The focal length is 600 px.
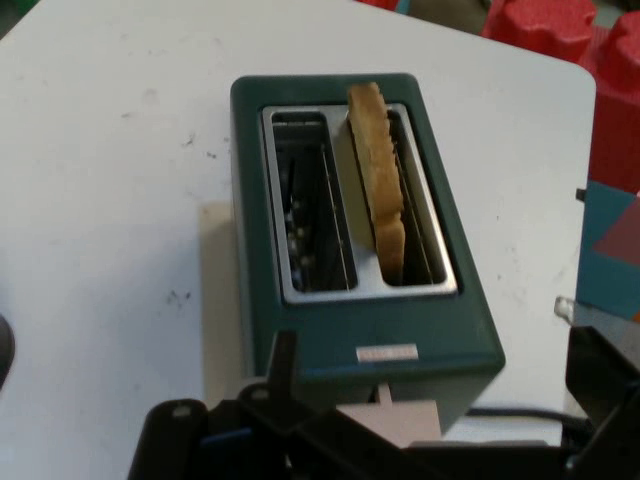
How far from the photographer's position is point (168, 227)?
0.509 m

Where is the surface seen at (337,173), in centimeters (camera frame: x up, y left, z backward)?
(3.8, -1.0, -35.1)

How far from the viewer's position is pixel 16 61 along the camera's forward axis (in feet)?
1.965

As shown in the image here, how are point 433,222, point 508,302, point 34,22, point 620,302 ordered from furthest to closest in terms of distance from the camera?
point 620,302
point 34,22
point 508,302
point 433,222

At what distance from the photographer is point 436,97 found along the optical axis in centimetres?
63.2

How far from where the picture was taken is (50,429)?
0.410m

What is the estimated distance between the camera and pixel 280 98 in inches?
15.01

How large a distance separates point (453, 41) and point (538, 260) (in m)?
0.291

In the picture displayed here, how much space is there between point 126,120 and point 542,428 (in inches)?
17.43

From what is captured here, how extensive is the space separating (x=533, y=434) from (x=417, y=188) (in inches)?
8.40

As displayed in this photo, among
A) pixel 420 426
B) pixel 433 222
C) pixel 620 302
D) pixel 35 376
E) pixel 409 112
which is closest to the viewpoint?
pixel 420 426

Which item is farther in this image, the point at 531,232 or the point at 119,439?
the point at 531,232

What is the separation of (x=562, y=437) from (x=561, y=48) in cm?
54.1

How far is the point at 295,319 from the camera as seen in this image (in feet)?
0.973

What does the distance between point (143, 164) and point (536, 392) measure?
37.8 cm

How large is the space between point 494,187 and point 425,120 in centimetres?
20.6

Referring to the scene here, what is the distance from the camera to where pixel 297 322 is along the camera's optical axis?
296 mm

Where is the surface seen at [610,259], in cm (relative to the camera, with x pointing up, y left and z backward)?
(-3.6, -50.8, -107.2)

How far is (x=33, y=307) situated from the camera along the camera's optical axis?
45.8cm

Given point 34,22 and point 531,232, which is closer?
point 531,232

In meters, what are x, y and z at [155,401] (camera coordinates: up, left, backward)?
(-0.114, 0.116, -0.427)

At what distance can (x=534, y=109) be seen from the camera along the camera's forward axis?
63.5cm

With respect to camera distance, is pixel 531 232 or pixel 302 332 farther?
pixel 531 232
